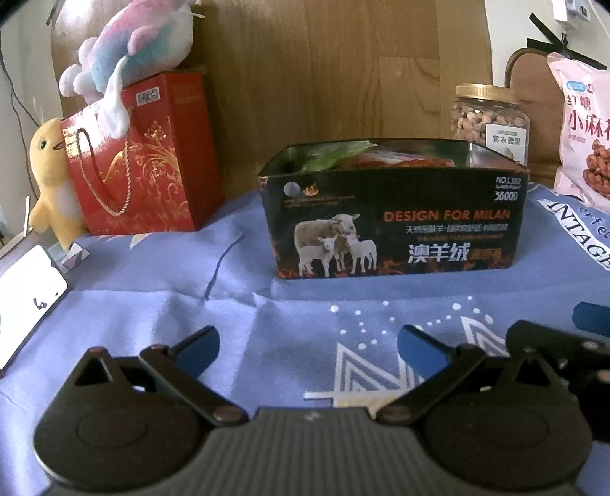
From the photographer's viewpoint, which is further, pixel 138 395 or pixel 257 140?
pixel 257 140

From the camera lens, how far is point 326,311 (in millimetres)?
181

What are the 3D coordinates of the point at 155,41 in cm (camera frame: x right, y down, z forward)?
(-16.2, -22.8, 19.3)

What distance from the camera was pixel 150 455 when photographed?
40 mm

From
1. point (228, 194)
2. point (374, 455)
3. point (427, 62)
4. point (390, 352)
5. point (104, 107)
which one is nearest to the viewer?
point (374, 455)

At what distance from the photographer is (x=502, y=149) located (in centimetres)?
25.4

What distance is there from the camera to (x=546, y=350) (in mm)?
74

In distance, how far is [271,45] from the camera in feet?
0.944

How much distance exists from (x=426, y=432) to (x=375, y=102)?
0.380m

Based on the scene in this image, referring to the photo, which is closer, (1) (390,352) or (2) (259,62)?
(1) (390,352)

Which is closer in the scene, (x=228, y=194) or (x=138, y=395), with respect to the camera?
(x=138, y=395)

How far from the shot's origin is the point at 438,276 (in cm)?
19.6

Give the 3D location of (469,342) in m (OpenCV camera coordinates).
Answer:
(0.092, 0.048, 0.144)

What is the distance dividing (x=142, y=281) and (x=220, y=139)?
0.777ft

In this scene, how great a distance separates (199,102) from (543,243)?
41.4 cm

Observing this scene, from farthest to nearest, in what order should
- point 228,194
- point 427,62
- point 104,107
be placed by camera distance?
point 228,194 → point 427,62 → point 104,107

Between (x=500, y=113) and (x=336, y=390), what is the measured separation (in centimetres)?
32.8

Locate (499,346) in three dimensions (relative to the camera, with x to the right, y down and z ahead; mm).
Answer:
(112, 51, 137)

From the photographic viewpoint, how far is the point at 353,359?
0.493 ft

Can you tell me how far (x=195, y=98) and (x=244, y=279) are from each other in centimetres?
23.5

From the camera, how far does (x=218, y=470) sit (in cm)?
4.0

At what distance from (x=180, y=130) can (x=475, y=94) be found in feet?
1.106

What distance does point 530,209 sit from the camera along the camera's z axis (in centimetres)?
26.7
